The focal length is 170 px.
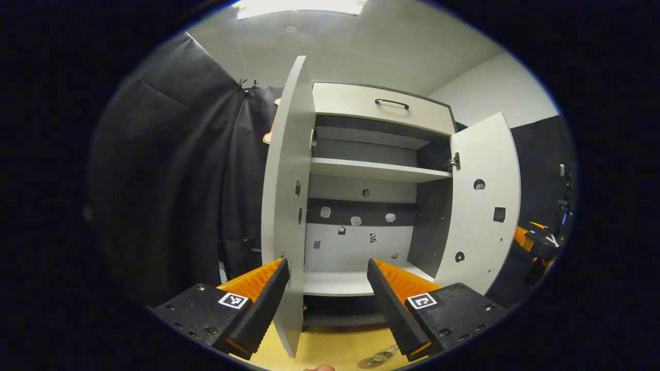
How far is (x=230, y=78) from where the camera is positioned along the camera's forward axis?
0.521m

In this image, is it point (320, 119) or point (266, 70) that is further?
point (266, 70)

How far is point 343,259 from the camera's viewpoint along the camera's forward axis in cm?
65.2

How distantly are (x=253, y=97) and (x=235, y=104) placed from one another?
14.4 cm

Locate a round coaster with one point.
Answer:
(367, 364)

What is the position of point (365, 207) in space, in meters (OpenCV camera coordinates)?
(0.153, 0.095, 0.669)

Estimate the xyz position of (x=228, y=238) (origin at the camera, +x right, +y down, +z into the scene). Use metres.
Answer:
(-0.429, 0.246, 0.581)

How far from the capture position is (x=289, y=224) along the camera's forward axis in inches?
8.56

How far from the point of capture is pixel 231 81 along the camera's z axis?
1.784 ft

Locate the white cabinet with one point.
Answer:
(384, 108)

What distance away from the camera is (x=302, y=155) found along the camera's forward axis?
11.21 inches

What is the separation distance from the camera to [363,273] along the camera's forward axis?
539 mm

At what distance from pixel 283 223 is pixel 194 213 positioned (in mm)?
492

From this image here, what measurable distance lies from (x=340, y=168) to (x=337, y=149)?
0.219 metres

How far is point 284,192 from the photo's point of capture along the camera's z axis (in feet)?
0.600

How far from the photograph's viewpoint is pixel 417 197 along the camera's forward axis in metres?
0.664

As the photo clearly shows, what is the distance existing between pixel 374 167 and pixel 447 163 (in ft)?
0.917

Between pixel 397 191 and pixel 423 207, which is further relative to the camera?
pixel 397 191

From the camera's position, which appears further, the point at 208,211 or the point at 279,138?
the point at 208,211
